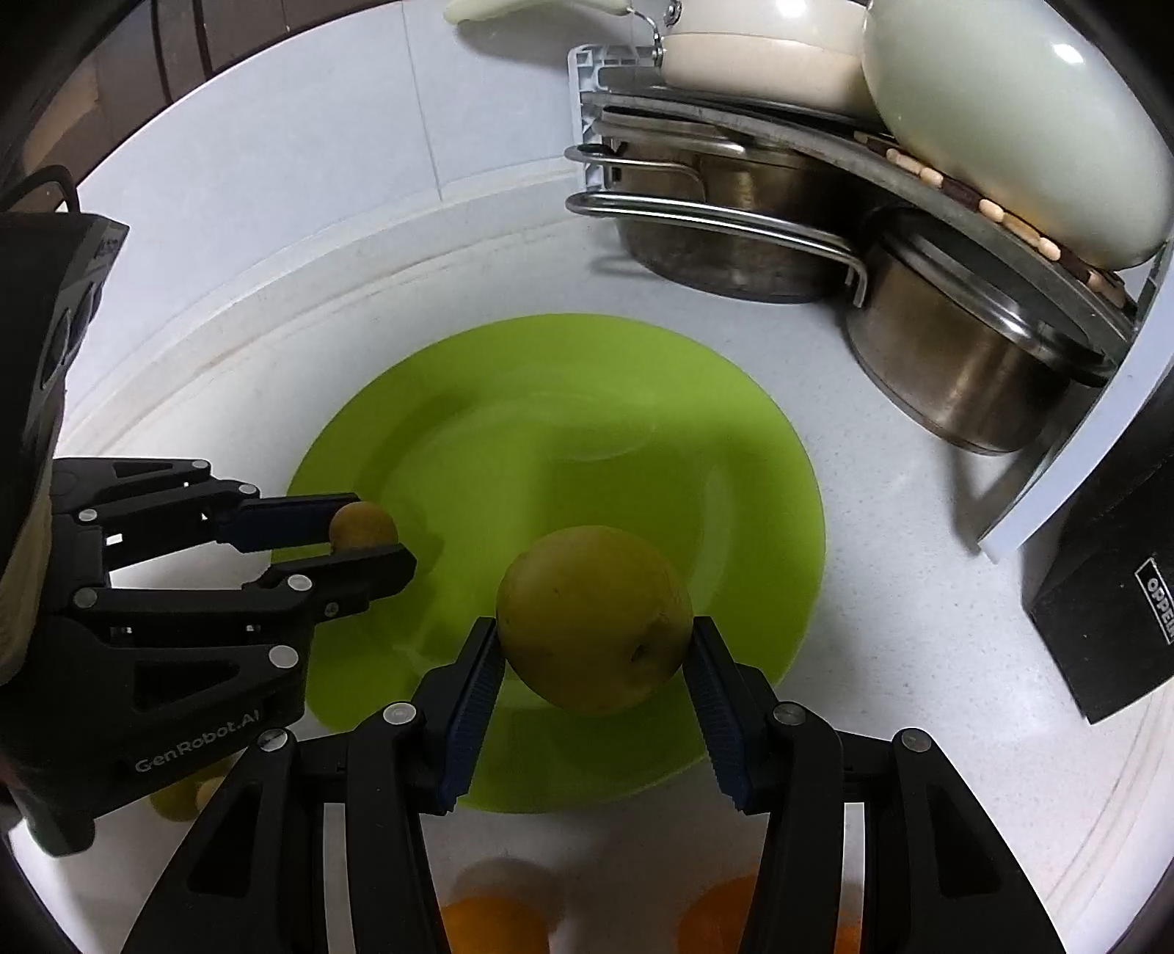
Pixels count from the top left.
The large yellow-green fruit at pixel 593,610 width? Use cm.
~4.4 cm
Which of these is closer to the viewer: the large yellow-green fruit at pixel 593,610 or the green plate?
the large yellow-green fruit
